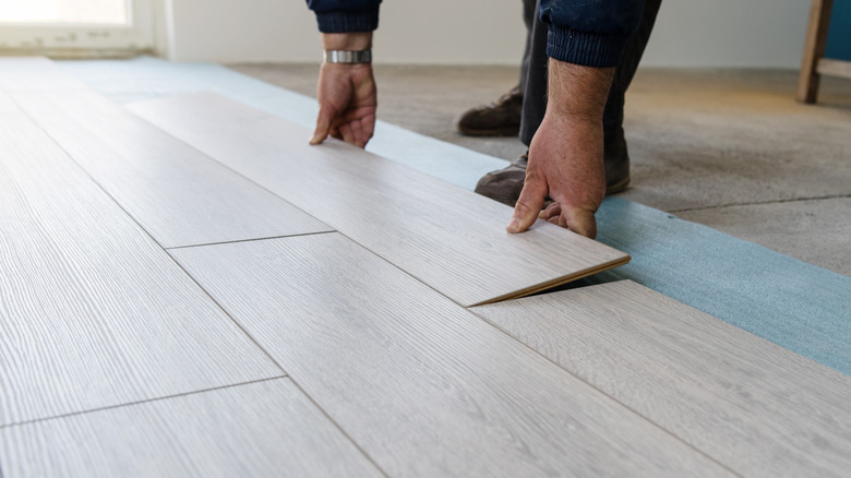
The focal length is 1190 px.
Distance of the dark sweater cuff at pixel [586, 47] from the lens?
143 centimetres

Which is nearer in depth, the surface at [358, 368] or the brown leather shoe at pixel [516, 175]?
the surface at [358, 368]

Determine whether the surface at [368, 341] is located at a distance greater than 80 centimetres from the camera. Yes or no?
yes

